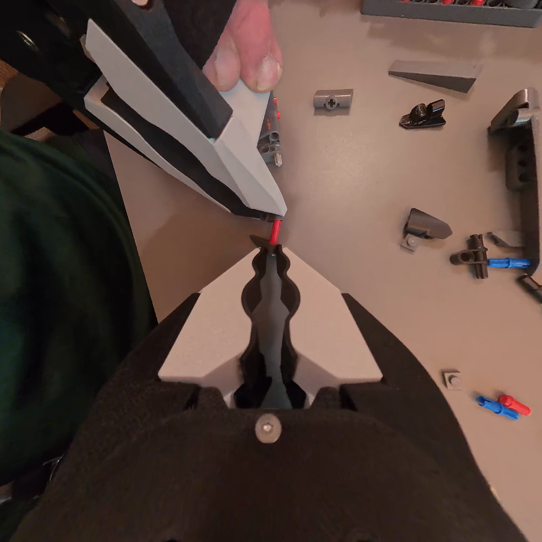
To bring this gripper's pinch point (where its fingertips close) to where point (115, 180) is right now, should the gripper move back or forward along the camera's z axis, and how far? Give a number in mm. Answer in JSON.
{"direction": "forward", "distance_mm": 104}

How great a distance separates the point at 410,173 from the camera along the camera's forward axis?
139 millimetres

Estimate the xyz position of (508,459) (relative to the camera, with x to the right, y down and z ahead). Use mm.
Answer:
(117, 93, 112)

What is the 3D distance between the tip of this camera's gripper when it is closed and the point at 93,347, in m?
0.151

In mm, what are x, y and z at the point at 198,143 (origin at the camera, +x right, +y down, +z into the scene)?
(-28, -50, 90)

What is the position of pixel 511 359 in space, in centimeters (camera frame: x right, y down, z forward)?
(12.2, 4.5, 11.6)

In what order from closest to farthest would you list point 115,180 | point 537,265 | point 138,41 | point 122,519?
point 122,519 < point 138,41 < point 537,265 < point 115,180

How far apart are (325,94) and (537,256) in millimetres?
148

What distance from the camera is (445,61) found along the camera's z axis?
140 mm

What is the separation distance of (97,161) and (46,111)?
6.99 inches

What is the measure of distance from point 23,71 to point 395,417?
0.600 ft

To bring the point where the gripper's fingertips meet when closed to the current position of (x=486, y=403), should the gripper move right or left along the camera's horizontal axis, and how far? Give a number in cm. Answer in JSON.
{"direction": "right", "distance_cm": 10.5}

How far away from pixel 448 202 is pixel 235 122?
0.413 ft

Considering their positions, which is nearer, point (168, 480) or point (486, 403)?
point (168, 480)

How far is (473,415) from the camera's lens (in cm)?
11.7

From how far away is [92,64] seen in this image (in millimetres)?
94

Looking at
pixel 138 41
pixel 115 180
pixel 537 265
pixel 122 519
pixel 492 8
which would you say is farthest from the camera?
pixel 115 180

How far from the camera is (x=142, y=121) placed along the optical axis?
102 mm

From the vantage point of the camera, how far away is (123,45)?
0.062 m

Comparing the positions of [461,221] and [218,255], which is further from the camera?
[218,255]

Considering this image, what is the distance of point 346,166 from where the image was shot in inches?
5.90

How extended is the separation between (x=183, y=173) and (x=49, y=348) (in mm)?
141

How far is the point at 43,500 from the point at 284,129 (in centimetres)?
19.7

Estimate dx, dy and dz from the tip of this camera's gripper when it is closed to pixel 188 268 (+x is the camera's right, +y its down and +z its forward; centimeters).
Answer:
(-6.3, 1.3, 2.2)

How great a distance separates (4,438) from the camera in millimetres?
127

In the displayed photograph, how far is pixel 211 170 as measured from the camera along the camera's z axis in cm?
10.6

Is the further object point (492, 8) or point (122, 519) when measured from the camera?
point (492, 8)
